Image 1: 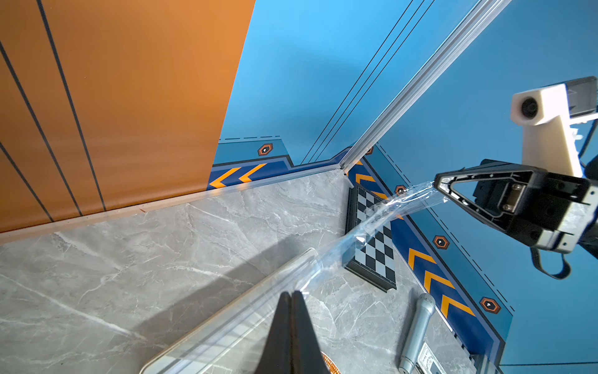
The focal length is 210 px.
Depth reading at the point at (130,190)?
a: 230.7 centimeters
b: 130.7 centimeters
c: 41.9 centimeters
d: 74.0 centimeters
c: 41.9 centimeters
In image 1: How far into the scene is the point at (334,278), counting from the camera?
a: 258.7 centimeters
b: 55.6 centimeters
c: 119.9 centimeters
b: 55.6 centimeters
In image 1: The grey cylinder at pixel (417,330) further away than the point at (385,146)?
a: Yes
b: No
b: No
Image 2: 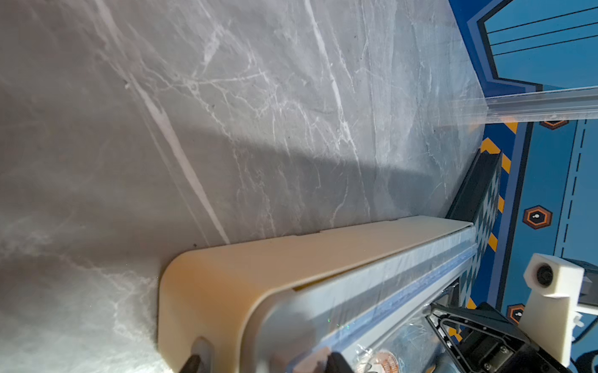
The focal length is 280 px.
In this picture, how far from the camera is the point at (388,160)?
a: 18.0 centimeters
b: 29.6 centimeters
b: 29.6 centimeters
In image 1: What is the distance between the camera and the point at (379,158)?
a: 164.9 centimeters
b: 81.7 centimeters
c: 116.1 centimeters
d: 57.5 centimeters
b: 81.7 centimeters
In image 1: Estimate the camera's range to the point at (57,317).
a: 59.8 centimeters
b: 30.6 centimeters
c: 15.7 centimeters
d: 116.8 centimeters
b: 30.6 centimeters
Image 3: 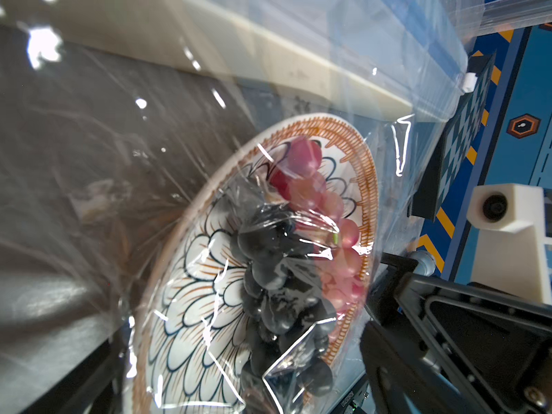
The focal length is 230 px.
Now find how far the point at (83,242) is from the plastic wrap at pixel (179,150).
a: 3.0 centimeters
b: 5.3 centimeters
b: 5.3 centimeters
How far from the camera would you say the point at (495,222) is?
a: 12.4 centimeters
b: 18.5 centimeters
b: 18.5 centimeters
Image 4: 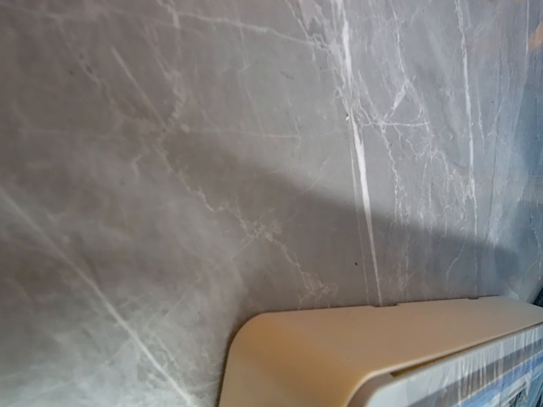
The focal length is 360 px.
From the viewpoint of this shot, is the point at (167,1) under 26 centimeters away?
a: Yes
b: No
a: Yes
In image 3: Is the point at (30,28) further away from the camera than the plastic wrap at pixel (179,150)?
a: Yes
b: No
b: No
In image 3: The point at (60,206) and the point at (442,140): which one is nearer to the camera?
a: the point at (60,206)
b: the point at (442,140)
a: the point at (60,206)
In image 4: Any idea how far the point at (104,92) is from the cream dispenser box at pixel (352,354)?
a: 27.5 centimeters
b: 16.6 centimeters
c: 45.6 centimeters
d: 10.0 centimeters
d: 10.0 centimeters
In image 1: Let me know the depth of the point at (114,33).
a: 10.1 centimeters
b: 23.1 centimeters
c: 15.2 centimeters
b: 23.1 centimeters
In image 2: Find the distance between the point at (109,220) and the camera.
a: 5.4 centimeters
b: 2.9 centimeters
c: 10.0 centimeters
c: 10.0 centimeters
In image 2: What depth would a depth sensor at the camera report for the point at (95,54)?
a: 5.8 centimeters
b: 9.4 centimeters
b: 9.4 centimeters
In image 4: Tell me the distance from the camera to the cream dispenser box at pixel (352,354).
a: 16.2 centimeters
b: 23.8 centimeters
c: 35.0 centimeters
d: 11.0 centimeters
d: 11.0 centimeters
